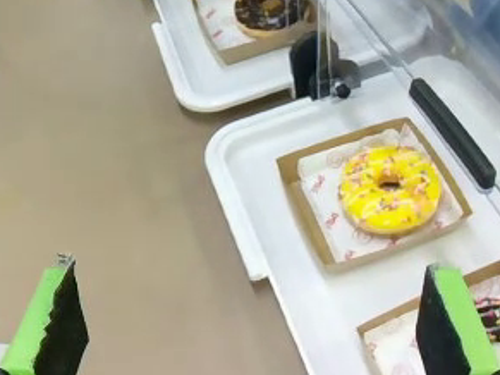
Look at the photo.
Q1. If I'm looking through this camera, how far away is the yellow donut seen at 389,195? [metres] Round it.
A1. ~0.54m

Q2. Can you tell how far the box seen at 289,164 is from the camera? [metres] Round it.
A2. ~0.59m

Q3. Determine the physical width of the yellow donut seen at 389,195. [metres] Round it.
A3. ~0.09m

